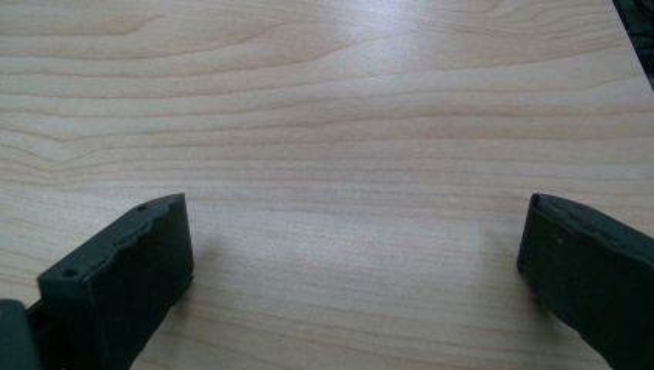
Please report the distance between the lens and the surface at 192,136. About 11.7 cm from the camera.
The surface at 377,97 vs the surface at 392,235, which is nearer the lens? Going with the surface at 392,235.
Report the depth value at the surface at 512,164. I'd estimate 11.1 cm.
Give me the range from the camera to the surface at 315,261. I'd estimate 9.7 cm.
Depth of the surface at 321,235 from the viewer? 10.1 cm, roughly.
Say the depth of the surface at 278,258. It's about 9.8 cm away.
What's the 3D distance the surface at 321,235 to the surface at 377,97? Just about 5.7 cm.
